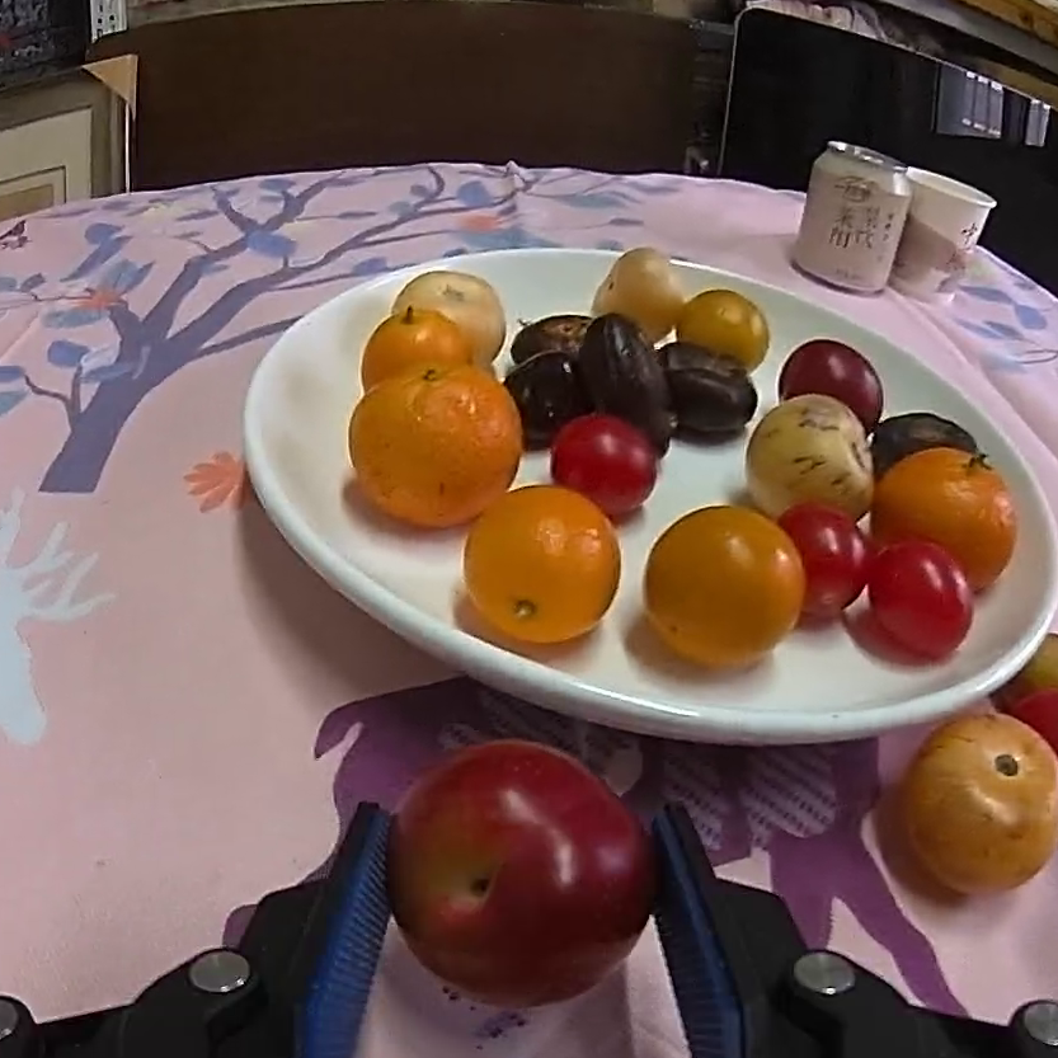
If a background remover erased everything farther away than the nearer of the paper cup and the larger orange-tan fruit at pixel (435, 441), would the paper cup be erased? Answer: Yes.
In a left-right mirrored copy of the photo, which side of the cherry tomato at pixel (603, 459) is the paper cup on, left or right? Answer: Left.
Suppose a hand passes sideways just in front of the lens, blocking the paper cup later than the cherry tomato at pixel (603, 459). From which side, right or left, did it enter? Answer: Left.
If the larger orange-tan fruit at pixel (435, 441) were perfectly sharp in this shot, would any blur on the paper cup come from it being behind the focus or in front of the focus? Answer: Behind the focus.
